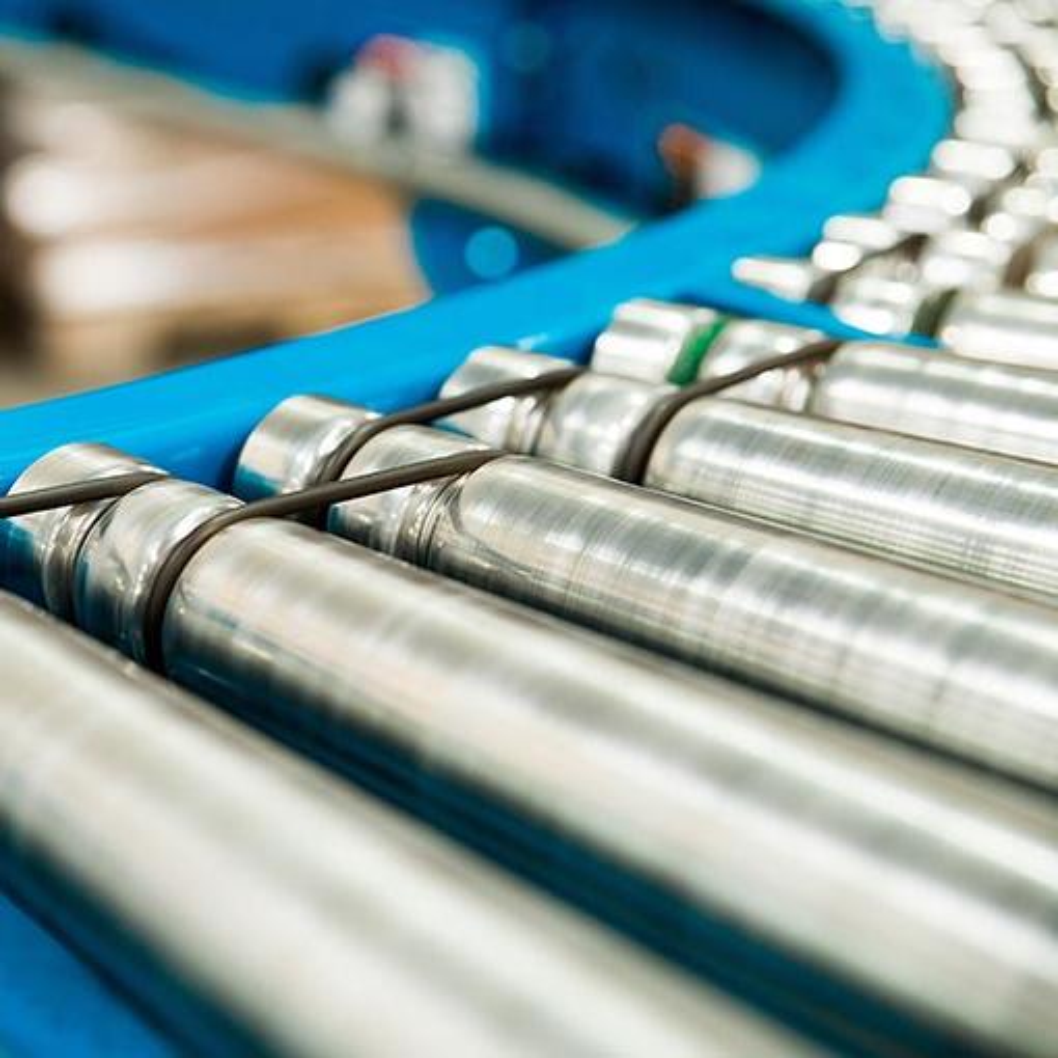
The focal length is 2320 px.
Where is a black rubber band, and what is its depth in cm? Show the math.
Position in the image: (289, 509)
Opposite edges: (148, 596), (496, 451)
Size in pixels = √((496 − 148)² + (596 − 451)²) = 377 px
Physical size ≈ 10.0 cm
Depth = focal length × physical size ÷ size in pixels = 2320 × 10.0 ÷ 377 = 61.5 cm
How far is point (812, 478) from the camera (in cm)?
64.7
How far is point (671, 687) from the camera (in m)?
0.528
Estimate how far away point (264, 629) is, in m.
0.572
